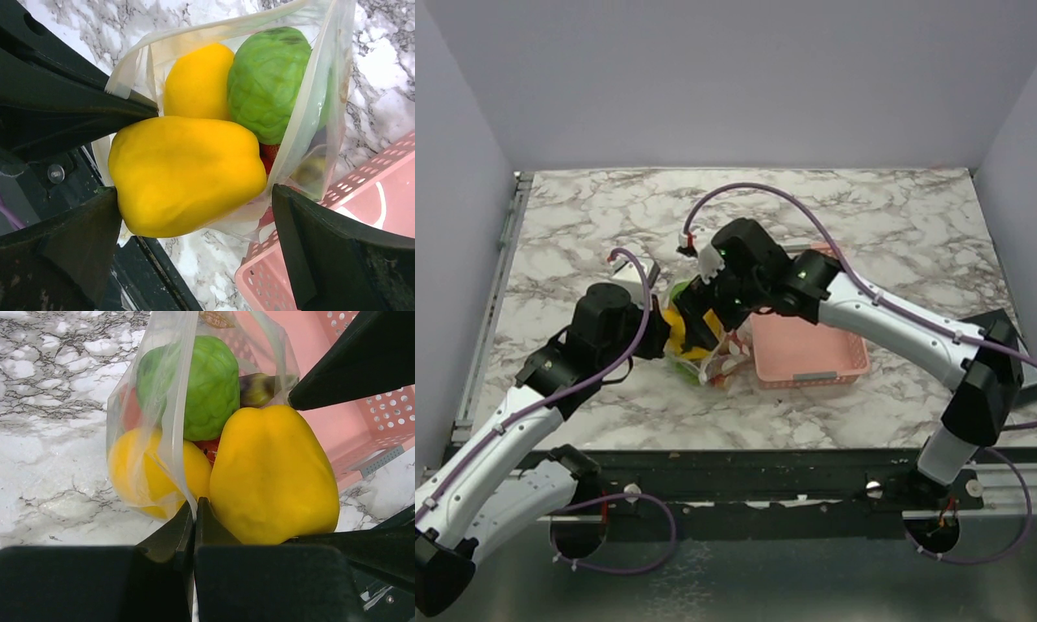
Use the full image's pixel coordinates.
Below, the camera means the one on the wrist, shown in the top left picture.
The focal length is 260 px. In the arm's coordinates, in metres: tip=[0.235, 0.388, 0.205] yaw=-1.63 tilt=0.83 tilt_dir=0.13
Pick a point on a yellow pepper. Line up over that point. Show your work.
Yellow pepper: pixel (188, 172)
Where the gripper would land: (199, 190)
Offset right in the image: about -0.001 m
Offset up in the image: about 0.013 m
Image right, in the arm's axes = (cos(yaw), sin(yaw)) = (cos(-1.63), sin(-1.63)) = (-0.059, -0.998)
Image up, in the arm's axes = (-sin(yaw), cos(yaw)) = (0.998, -0.059)
Move = offset right * image right + offset up * image up = -0.001 * (-0.059, -0.998) + 0.013 * (0.998, -0.059) = (0.013, 0.000) m
Goal = tip + move = (0.235, 0.388) + (0.013, 0.000) = (0.248, 0.388) m
Length of the move = sqrt(0.013^2 + 0.000^2) = 0.013 m
Lined up already (within 0.02 m)? 0.013 < 0.02, so yes
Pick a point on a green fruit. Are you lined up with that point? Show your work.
Green fruit: pixel (268, 78)
Where the gripper would land: (199, 190)
Offset right in the image: about 0.040 m
Offset up in the image: about 0.063 m
Image right, in the arm's axes = (cos(yaw), sin(yaw)) = (cos(-1.63), sin(-1.63)) = (-0.059, -0.998)
Image up, in the arm's axes = (-sin(yaw), cos(yaw)) = (0.998, -0.059)
Move = offset right * image right + offset up * image up = 0.040 * (-0.059, -0.998) + 0.063 * (0.998, -0.059) = (0.061, -0.044) m
Goal = tip + move = (0.235, 0.388) + (0.061, -0.044) = (0.296, 0.344) m
Length of the move = sqrt(0.061^2 + (-0.044)^2) = 0.075 m
Lined up (within 0.02 m)? 0.075 >= 0.02, so no
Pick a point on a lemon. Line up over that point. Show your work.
Lemon: pixel (198, 81)
Where the gripper would land: (199, 190)
Offset right in the image: about -0.009 m
Offset up in the image: about 0.072 m
Image right, in the arm's axes = (cos(yaw), sin(yaw)) = (cos(-1.63), sin(-1.63)) = (-0.059, -0.998)
Image up, in the arm's axes = (-sin(yaw), cos(yaw)) = (0.998, -0.059)
Move = offset right * image right + offset up * image up = -0.009 * (-0.059, -0.998) + 0.072 * (0.998, -0.059) = (0.072, 0.005) m
Goal = tip + move = (0.235, 0.388) + (0.072, 0.005) = (0.307, 0.393) m
Length of the move = sqrt(0.072^2 + 0.005^2) = 0.072 m
Lined up already (within 0.02 m)? 0.072 >= 0.02, so no
